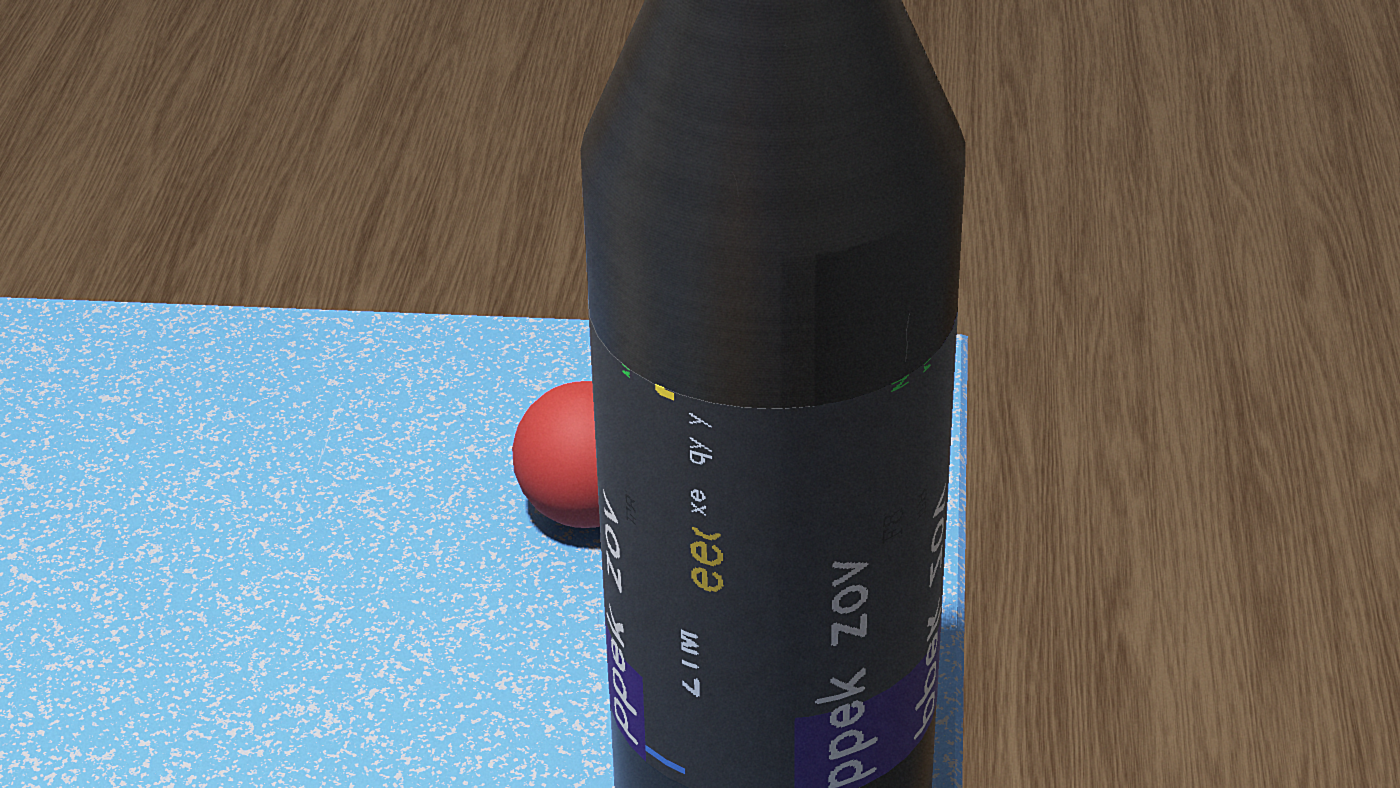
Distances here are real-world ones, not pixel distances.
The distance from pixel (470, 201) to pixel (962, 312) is 0.4 m.
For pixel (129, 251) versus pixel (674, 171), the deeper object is pixel (129, 251).
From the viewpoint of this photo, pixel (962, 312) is 2.0 m away.
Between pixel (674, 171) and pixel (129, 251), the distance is 1.7 m.
